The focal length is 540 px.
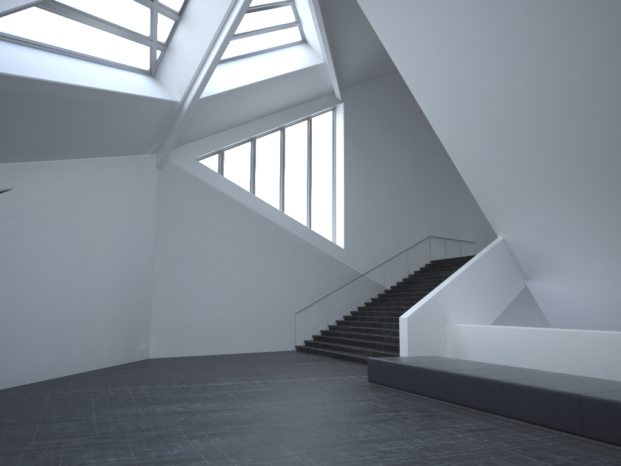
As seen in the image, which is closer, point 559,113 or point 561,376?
point 561,376

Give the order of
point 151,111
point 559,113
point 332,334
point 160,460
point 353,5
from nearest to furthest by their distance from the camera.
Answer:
1. point 160,460
2. point 559,113
3. point 151,111
4. point 353,5
5. point 332,334

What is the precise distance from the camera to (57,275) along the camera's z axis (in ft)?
36.8

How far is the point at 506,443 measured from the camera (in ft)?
19.5

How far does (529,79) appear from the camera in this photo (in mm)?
10602

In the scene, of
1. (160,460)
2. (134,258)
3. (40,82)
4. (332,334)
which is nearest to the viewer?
(160,460)

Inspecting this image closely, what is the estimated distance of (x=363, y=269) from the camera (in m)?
21.2

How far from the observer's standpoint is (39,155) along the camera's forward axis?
35.5 feet

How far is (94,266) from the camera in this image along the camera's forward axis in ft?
41.3

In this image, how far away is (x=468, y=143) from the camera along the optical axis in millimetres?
14064

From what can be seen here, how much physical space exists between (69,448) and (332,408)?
371cm

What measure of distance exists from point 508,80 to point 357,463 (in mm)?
8730

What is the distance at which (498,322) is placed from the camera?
24242mm

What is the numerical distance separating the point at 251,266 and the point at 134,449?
1233 cm

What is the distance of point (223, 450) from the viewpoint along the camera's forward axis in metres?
5.59

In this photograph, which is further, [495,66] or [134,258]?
[134,258]

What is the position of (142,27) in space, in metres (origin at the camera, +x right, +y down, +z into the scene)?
(-3.90, -4.77, 12.47)

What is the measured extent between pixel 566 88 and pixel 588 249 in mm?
5594

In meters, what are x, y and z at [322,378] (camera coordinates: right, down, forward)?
(0.25, 3.05, 11.24)

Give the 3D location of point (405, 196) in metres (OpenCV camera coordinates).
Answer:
(4.10, -1.58, 23.23)

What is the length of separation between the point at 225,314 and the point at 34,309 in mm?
7217

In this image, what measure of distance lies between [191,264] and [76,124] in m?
6.42

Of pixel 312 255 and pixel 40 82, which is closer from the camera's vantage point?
pixel 40 82
